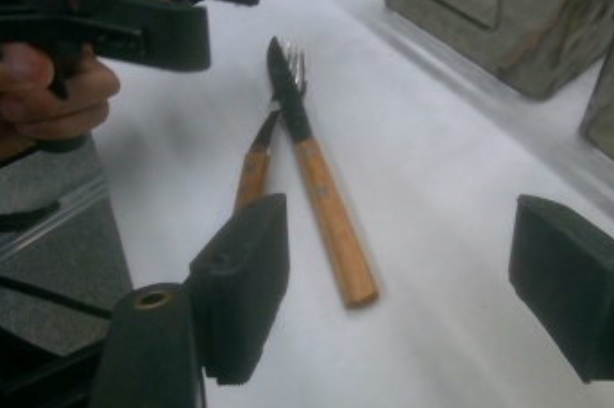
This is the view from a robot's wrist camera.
[INFO] the wooden handle at <358, 289> span across (cm): 1.5
